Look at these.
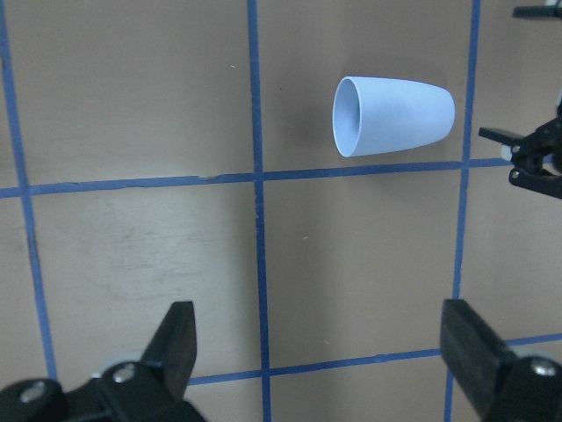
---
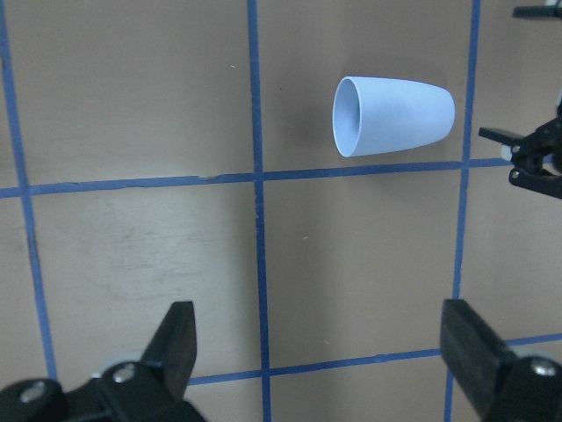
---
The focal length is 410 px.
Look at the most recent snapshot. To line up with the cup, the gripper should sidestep right.
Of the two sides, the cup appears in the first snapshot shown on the right.
